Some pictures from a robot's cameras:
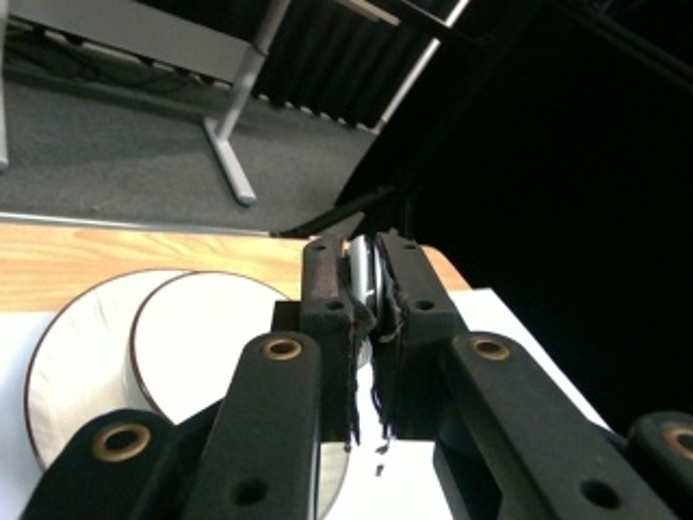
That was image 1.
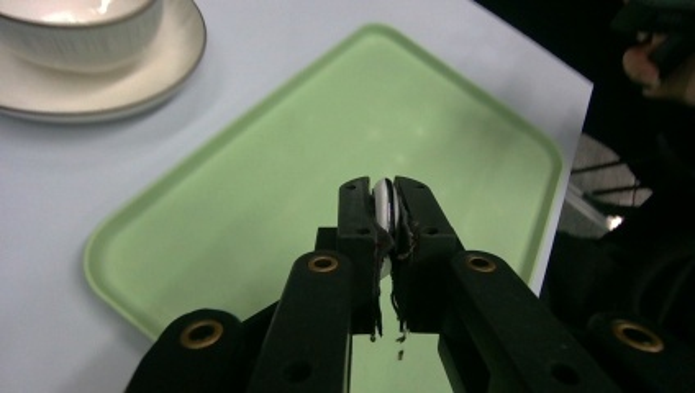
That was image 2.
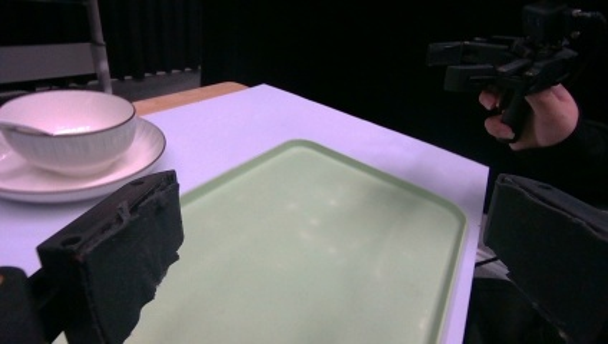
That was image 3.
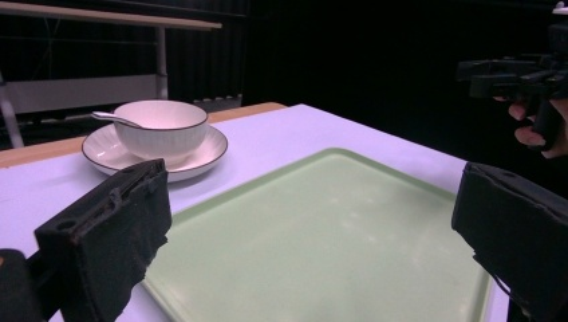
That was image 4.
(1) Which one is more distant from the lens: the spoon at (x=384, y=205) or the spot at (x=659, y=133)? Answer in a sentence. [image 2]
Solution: Of the spoon at (x=384, y=205) and the spot at (x=659, y=133), the one farther from the camera is the spot at (x=659, y=133).
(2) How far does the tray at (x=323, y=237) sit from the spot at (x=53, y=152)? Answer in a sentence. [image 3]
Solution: In the real scene, the spot at (x=53, y=152) and the tray at (x=323, y=237) are separated by 0.264 meters, point to point.
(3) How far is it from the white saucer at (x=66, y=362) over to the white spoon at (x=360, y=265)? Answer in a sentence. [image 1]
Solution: The Euclidean distance from the white saucer at (x=66, y=362) to the white spoon at (x=360, y=265) measures 0.213 meters.
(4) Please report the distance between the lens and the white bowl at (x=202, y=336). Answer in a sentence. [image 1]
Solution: Measured from the camera, the white bowl at (x=202, y=336) is 0.251 meters away.
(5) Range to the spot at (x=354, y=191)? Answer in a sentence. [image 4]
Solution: The estimated depth of the spot at (x=354, y=191) from the camera is 0.404 meters.
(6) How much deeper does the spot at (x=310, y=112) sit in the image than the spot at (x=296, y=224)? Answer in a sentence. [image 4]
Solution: The extra depth of the spot at (x=310, y=112) over the spot at (x=296, y=224) is 0.410 meters.
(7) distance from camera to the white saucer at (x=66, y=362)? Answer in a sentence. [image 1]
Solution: As far as I can tell, the white saucer at (x=66, y=362) is 0.237 meters from the camera.
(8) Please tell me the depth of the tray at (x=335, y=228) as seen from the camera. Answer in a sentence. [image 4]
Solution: Measured from the camera, the tray at (x=335, y=228) is 0.325 meters away.
